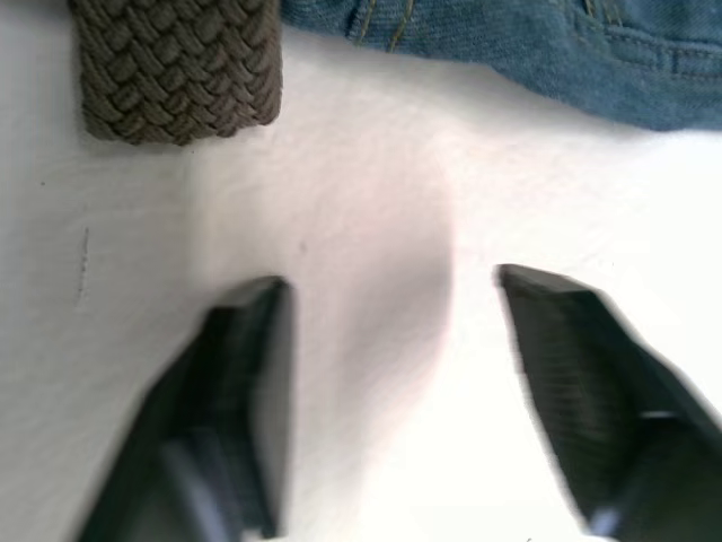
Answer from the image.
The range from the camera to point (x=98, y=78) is 85 mm.
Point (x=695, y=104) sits 139 mm from the camera.
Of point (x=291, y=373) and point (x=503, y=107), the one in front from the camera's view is point (x=291, y=373).
